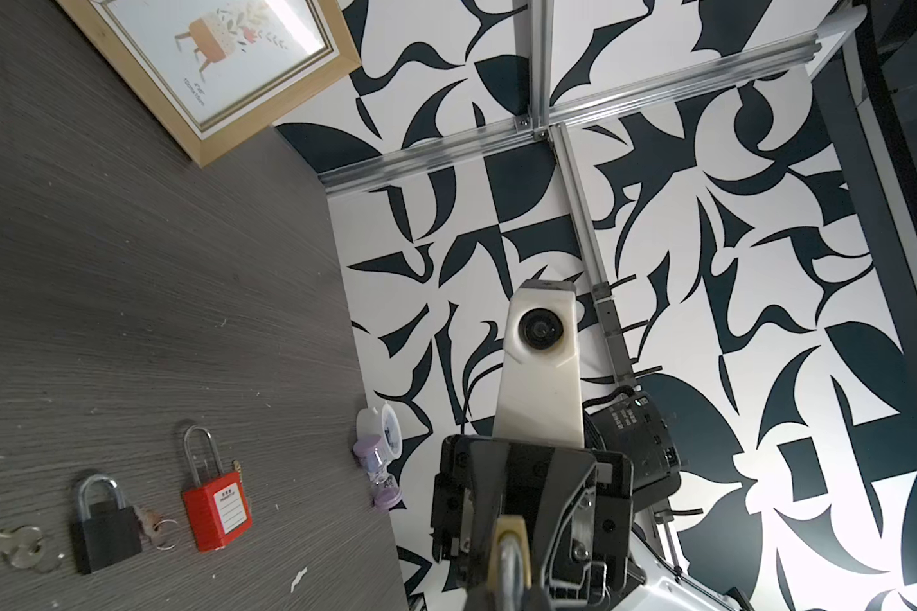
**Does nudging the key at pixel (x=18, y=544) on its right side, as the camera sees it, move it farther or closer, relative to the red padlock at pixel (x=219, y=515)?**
farther

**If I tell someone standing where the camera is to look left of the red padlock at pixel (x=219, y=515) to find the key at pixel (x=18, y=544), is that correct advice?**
yes

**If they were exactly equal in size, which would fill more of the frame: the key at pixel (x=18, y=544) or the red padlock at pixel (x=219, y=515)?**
the key

